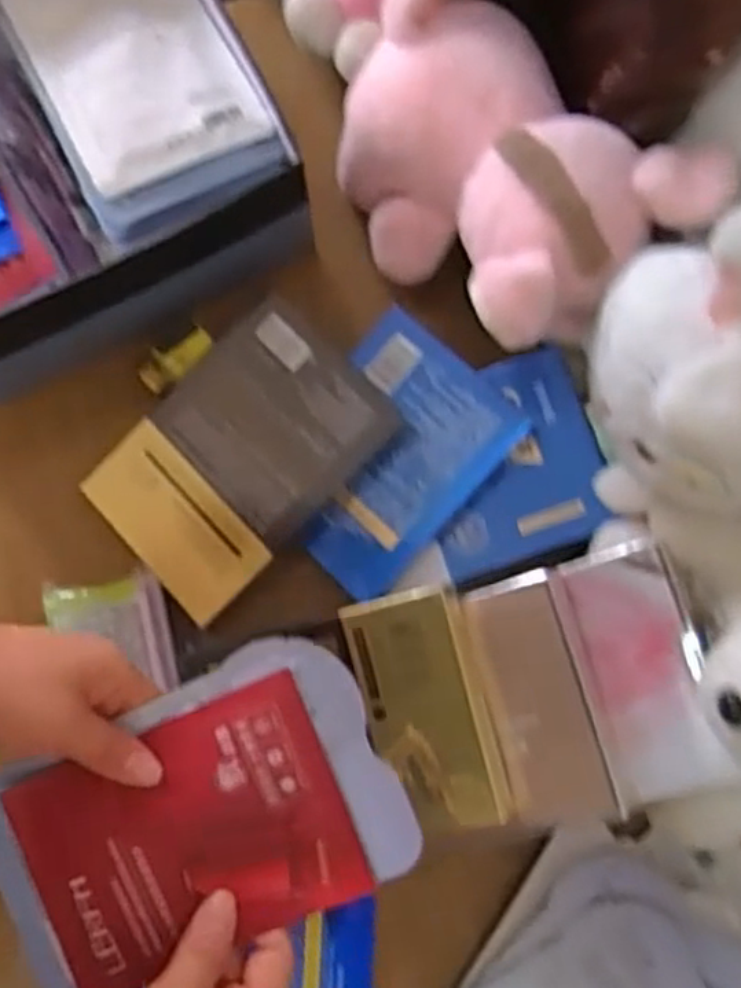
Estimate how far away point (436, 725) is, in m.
0.495
